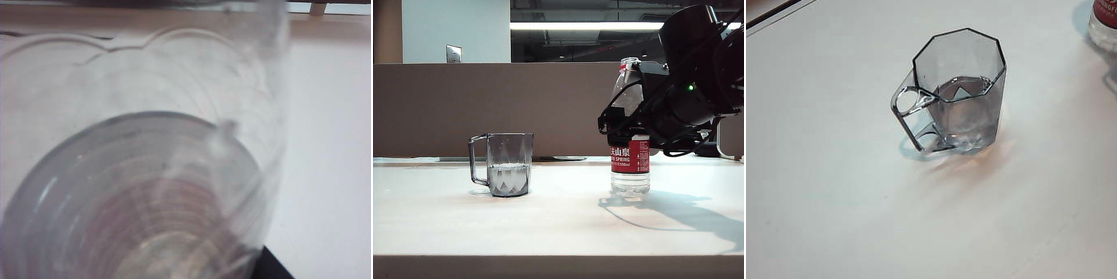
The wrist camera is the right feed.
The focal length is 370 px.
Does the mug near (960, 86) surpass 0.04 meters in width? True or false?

True

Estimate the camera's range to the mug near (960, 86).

About 15.4 inches

